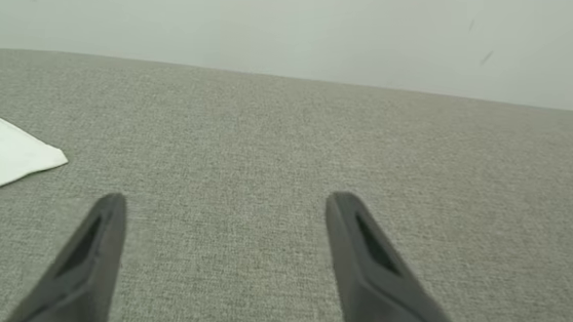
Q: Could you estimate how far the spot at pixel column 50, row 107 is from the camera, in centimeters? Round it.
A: ~33 cm
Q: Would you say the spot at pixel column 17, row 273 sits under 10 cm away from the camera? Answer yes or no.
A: no
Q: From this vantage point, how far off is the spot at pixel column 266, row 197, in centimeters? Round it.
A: ~27 cm
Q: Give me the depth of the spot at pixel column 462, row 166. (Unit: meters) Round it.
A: ~0.34 m
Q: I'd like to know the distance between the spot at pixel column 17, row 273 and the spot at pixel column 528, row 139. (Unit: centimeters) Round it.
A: ~36 cm
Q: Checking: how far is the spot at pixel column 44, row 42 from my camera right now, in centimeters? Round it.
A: ~59 cm
